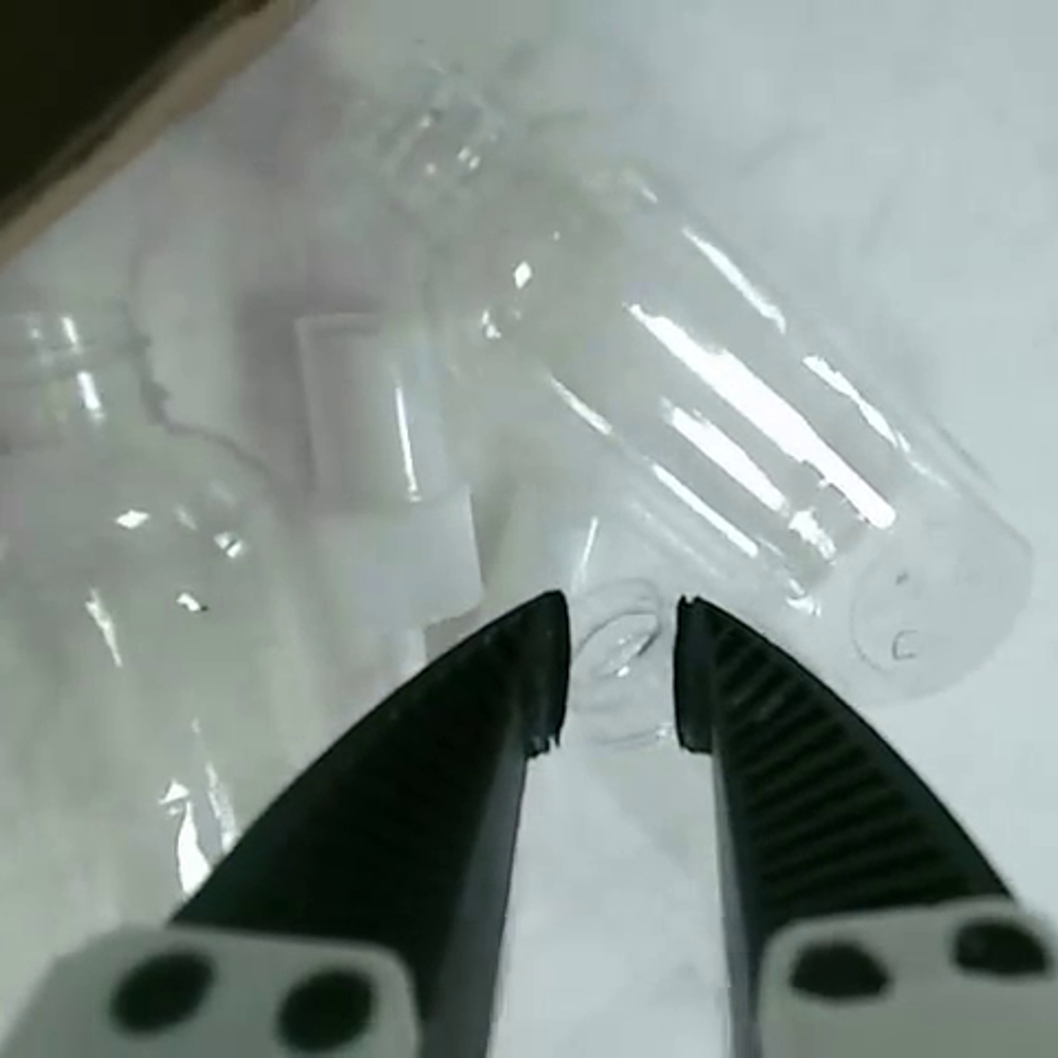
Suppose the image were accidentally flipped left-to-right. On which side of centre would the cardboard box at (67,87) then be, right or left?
right
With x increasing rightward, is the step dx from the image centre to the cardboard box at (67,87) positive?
no
